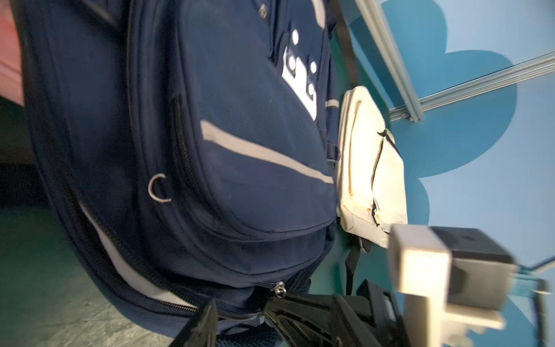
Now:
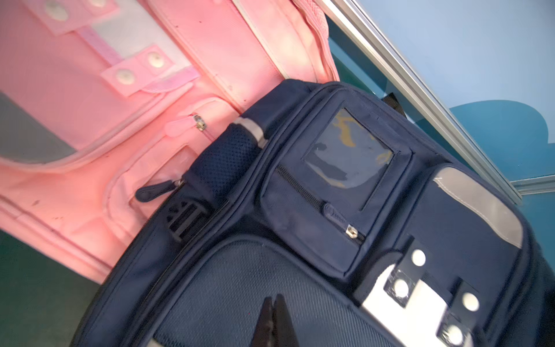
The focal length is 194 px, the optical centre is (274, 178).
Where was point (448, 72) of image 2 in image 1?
out of view
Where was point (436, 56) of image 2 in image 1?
out of view
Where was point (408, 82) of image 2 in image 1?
out of view
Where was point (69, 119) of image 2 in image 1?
out of view
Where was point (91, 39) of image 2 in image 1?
out of view
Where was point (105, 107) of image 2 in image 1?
out of view
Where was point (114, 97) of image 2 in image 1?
out of view
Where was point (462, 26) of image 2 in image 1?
out of view
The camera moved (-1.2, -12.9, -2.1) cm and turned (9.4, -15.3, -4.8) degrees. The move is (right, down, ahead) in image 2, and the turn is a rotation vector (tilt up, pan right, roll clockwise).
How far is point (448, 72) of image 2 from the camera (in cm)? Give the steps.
In image 1: out of view, so can't triangulate
Depth by eye ≈ 39.6 cm
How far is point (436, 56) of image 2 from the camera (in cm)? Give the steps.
In image 1: out of view, so can't triangulate
Depth by eye ≈ 37.8 cm
